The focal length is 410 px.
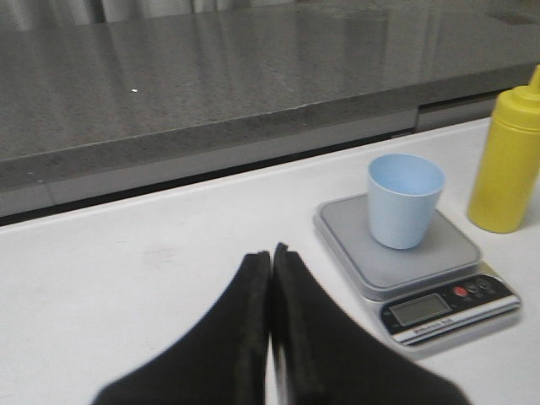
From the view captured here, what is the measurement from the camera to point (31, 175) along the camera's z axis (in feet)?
1.74

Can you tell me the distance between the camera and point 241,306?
3.47 inches

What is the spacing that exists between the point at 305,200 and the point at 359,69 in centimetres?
27.6

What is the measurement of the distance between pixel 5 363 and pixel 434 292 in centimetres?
42.2

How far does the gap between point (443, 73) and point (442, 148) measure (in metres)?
0.12

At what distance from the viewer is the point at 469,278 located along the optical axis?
0.43 metres

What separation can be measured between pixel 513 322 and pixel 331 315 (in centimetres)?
41.3

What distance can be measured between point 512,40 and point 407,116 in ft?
1.03

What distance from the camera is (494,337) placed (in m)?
0.40

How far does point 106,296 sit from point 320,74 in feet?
1.55

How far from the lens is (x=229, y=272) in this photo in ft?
1.56

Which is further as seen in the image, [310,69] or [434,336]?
[310,69]

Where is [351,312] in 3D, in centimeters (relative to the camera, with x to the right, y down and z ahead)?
(8.3, 13.3, 42.9)

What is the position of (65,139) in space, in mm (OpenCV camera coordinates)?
(-266, -57, 541)

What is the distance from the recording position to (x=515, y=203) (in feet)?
1.60

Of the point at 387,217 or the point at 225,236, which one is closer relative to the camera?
the point at 387,217

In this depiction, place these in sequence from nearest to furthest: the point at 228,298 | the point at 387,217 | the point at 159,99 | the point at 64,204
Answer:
the point at 228,298 < the point at 387,217 < the point at 64,204 < the point at 159,99

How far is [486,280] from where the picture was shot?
1.413 feet

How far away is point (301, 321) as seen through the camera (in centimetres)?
8.0

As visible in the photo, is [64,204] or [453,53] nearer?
[64,204]

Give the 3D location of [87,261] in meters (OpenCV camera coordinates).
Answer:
(-0.219, 0.093, 0.498)

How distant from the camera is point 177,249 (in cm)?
51.1

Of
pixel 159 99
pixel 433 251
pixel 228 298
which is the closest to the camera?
pixel 228 298
